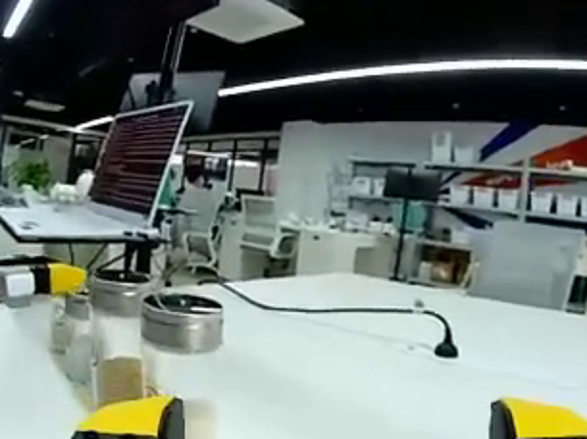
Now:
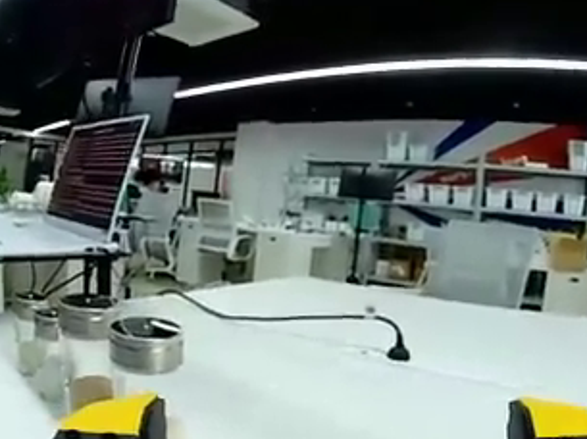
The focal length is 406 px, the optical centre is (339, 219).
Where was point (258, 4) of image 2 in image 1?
[302, 2]
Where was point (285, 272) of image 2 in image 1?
[329, 269]
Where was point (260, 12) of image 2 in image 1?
[304, 10]
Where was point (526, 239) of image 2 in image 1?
[570, 244]
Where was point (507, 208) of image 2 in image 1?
[552, 213]
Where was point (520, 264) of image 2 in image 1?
[564, 269]
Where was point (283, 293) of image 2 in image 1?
[328, 286]
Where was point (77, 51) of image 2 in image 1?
[121, 45]
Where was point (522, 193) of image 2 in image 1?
[567, 197]
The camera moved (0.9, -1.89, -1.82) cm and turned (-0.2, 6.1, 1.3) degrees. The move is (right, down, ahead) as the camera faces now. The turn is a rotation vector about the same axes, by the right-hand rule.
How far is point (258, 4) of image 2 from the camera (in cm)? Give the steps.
Same point in image 1: (302, 2)
Lens distortion: too large to triangulate
Depth ≈ 303.2 cm
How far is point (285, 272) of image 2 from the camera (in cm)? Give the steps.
Same point in image 1: (329, 269)
Lens distortion: small
Without the rotation = (329, 269) rotated by (0.2, -6.1, -1.3) degrees = (287, 269)
Shift in y = 269 - 272 = -3 px, too small to triangulate
Depth ≈ 374.1 cm
